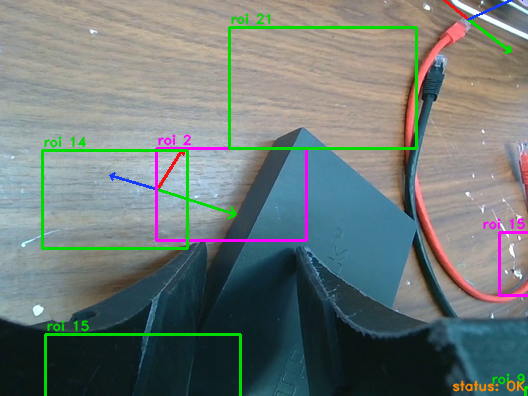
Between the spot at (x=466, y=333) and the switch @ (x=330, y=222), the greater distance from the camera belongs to the switch @ (x=330, y=222).
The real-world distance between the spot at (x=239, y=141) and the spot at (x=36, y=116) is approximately 3.5 inches.
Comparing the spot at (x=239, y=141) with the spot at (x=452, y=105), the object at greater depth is the spot at (x=452, y=105).
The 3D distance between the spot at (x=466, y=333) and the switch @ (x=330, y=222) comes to 4.9 inches.
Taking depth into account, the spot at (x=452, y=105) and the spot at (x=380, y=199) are 6.3 inches apart.
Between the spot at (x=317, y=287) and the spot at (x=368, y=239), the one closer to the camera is the spot at (x=317, y=287).
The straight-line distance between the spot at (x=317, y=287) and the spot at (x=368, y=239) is 3.2 inches.
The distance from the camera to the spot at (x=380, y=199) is 6.8 inches.
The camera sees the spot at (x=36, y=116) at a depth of 5.0 inches.
